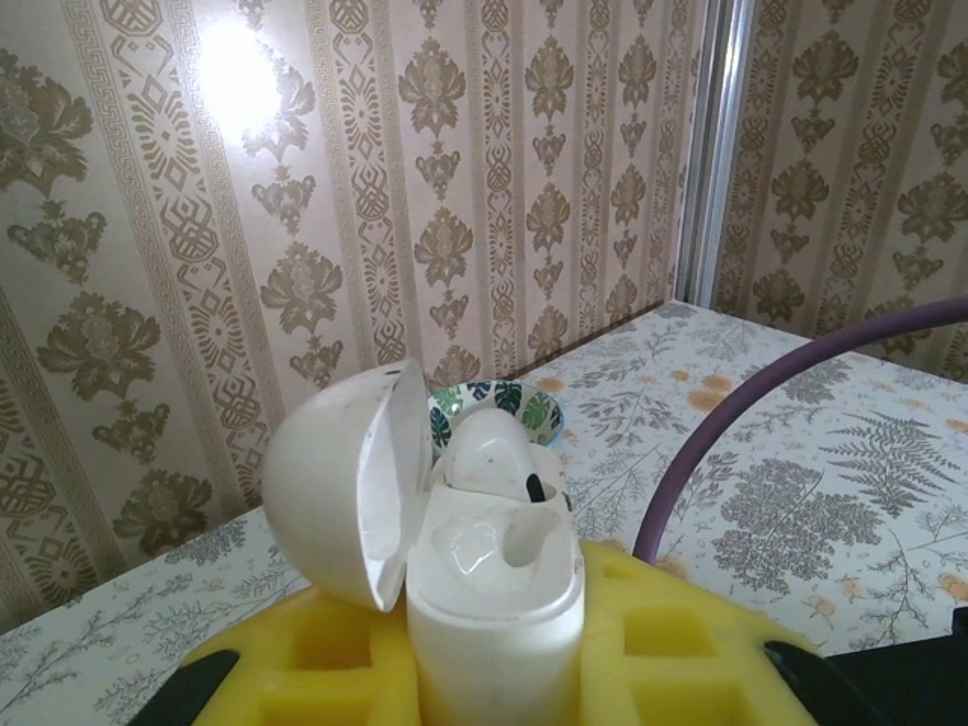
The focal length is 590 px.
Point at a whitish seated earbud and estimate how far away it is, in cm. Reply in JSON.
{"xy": [489, 460], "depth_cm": 8.4}
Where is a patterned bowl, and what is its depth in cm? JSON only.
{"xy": [533, 407], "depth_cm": 51.4}
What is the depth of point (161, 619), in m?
0.379
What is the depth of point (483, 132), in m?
0.532
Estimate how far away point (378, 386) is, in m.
0.076
